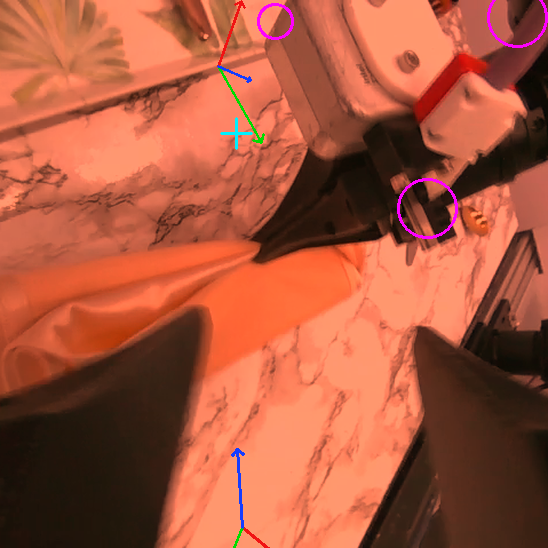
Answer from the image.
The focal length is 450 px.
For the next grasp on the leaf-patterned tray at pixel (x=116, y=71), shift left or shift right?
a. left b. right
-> a
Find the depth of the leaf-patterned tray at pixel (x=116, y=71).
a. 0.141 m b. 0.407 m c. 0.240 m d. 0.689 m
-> c
